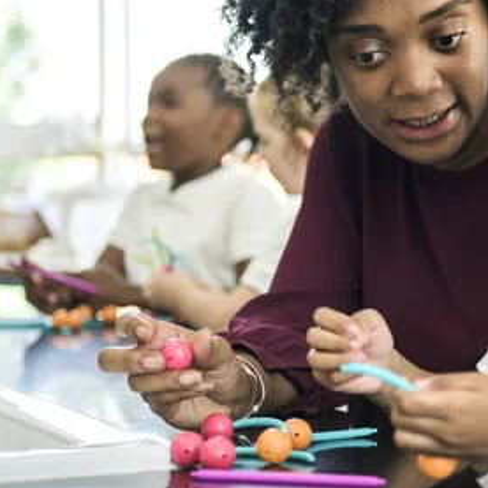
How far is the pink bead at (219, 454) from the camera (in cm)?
93.6
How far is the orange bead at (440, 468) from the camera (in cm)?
81.7
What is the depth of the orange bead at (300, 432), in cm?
100.9
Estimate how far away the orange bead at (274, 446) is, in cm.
95.7
